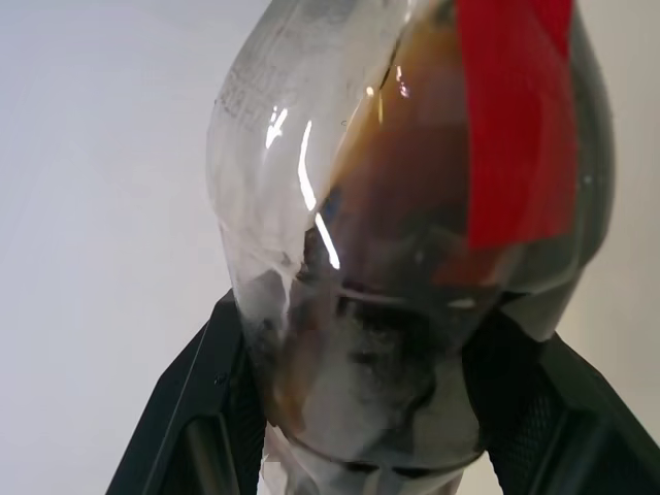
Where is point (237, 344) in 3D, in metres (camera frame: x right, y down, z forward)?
(-0.016, 0.017, 0.071)

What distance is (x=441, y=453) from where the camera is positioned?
0.079m

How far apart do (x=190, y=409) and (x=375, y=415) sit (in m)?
0.031

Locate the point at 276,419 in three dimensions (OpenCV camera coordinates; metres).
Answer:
(-0.010, 0.032, 0.076)

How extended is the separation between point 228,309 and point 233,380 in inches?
0.58

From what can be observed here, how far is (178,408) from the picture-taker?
0.062m

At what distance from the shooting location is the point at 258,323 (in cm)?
6.9

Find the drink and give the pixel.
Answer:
(413, 238)

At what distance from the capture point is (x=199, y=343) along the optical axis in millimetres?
73

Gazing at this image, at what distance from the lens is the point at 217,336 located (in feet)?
0.239

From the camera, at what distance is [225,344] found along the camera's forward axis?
2.80 inches

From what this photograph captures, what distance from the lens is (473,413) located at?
0.256ft

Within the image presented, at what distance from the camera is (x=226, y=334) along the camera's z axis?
7.3 centimetres
